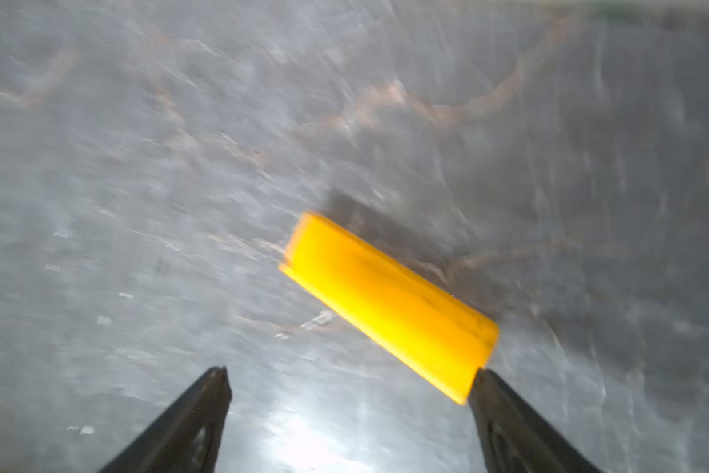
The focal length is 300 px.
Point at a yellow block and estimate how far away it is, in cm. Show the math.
Pixel: (415, 319)
Endpoints: (367, 334), (409, 270)
Size in the image = √((409 - 367)² + (334 - 270)²) = 77 px
Real size ≈ 3.0 cm
Depth = focal length · real size / size in the image = 300 · 3.0 / 77 = 11.7 cm
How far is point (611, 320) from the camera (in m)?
0.110
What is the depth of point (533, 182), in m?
0.123
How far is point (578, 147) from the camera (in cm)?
11.9
